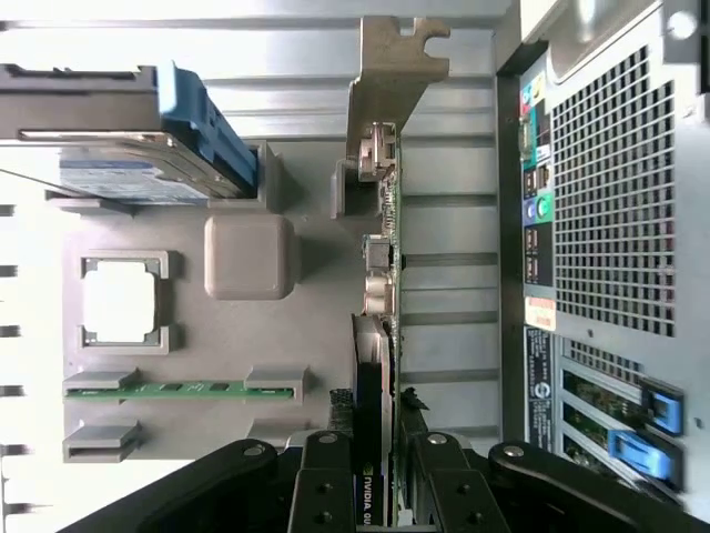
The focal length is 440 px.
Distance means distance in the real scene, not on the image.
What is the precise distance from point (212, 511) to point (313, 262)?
21.1 cm

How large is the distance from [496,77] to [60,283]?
0.319m

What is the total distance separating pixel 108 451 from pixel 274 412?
10.2cm

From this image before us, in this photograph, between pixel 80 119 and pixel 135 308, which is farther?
pixel 135 308

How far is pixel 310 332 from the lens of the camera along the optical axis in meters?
0.291

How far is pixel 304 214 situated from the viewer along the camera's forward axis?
0.290 m

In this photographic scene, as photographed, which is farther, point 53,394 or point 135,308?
point 53,394

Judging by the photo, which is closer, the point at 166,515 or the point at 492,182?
the point at 166,515

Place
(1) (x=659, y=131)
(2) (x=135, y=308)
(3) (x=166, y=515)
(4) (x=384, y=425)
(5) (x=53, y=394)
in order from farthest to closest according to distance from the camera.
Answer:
1. (5) (x=53, y=394)
2. (2) (x=135, y=308)
3. (1) (x=659, y=131)
4. (4) (x=384, y=425)
5. (3) (x=166, y=515)

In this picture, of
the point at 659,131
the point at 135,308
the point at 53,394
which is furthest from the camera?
the point at 53,394

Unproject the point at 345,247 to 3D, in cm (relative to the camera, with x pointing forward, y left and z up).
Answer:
(29.1, 0.6, 1.6)

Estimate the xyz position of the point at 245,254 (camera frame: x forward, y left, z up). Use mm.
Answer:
(147, 37, 6)

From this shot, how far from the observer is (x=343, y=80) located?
11.51 inches

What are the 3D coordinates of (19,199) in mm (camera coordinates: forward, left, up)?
(289, 224, 48)

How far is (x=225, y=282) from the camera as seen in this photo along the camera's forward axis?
14.8 cm

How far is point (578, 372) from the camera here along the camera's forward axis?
25.6cm

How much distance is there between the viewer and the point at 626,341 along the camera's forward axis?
7.21 inches

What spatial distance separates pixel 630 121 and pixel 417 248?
0.482 feet

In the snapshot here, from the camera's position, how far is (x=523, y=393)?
28.4 centimetres

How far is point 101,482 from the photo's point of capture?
295 mm

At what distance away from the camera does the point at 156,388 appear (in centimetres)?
27.1

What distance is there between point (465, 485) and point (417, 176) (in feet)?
0.784

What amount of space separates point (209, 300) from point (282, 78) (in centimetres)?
15.6
